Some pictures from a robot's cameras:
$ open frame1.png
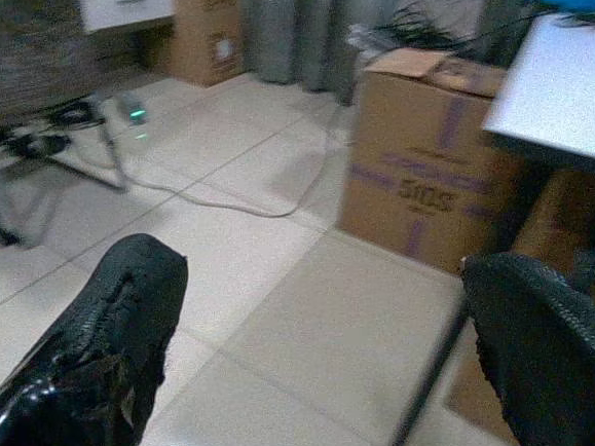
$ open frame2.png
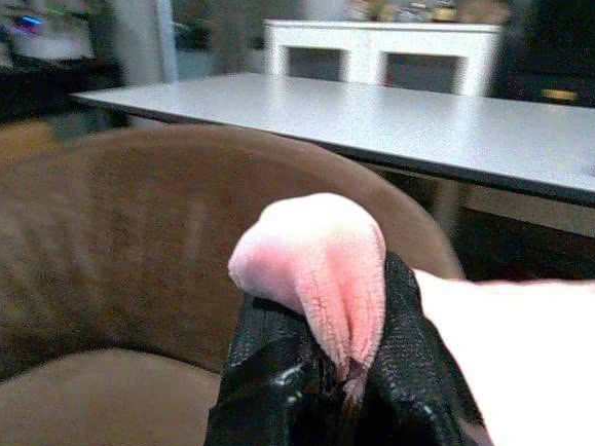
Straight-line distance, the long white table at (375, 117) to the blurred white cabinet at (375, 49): 47.3 cm.
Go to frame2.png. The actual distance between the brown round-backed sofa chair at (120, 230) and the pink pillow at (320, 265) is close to 69.3 cm.
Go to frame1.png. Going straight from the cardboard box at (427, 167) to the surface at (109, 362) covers 106.1 cm.
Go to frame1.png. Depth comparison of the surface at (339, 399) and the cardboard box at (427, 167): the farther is the cardboard box at (427, 167).
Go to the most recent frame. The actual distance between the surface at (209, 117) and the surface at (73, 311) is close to 44.6 cm.
